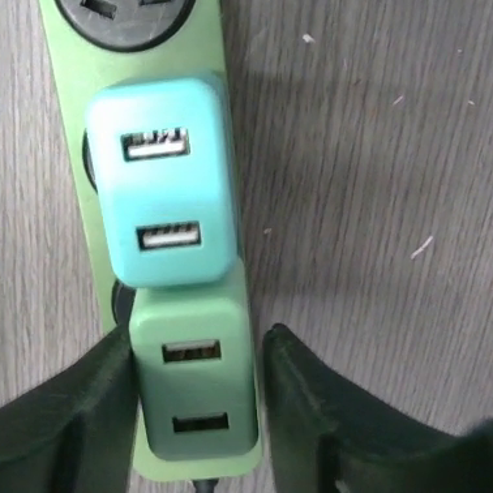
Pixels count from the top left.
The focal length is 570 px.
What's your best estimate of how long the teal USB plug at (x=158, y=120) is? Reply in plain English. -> The real-world length of the teal USB plug at (x=158, y=120) comes to approximately 1.6 in.
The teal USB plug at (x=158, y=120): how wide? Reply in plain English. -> The width across the teal USB plug at (x=158, y=120) works out to 1.0 in.
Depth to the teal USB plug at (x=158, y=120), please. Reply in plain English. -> The camera is separated from the teal USB plug at (x=158, y=120) by 4.1 in.
